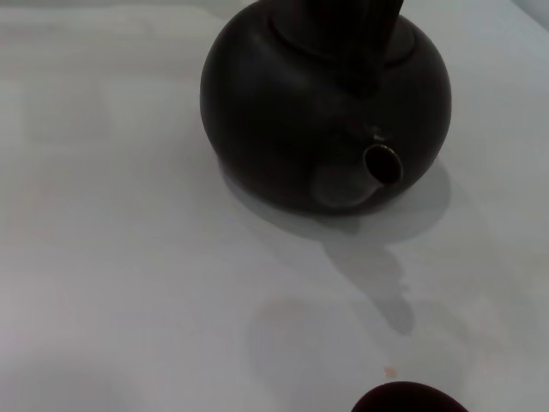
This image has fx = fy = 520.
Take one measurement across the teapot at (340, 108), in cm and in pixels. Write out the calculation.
Actual size ≈ 11.8 cm
Edges: (201, 108), (450, 108)
Apparent size = 450 − 201 = 249 px
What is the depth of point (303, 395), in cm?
20.3
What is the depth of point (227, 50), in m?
0.237
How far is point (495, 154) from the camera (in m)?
0.328
